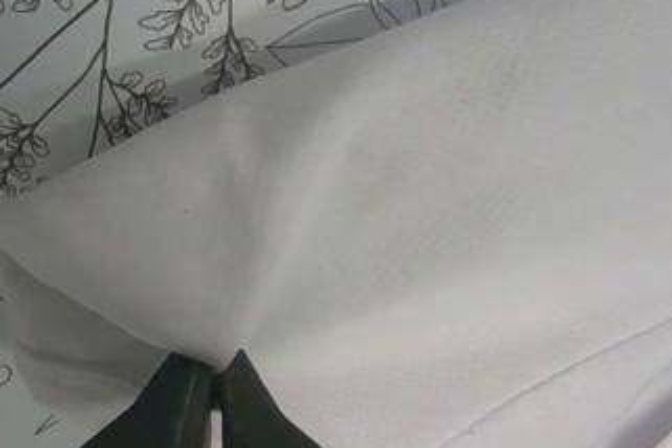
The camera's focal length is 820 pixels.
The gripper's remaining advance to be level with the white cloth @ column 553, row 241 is 16 mm.
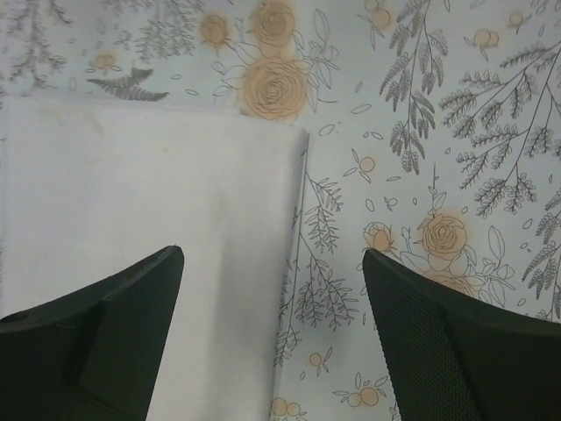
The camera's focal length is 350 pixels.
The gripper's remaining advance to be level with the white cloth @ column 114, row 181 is 78 mm.
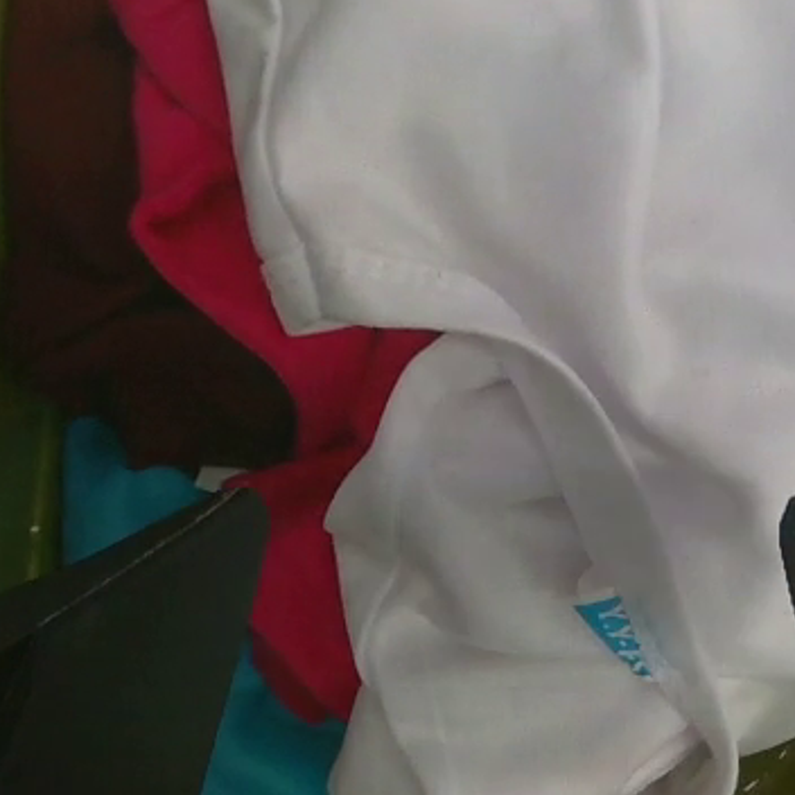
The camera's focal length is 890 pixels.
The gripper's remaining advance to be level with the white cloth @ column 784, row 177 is 52 mm.
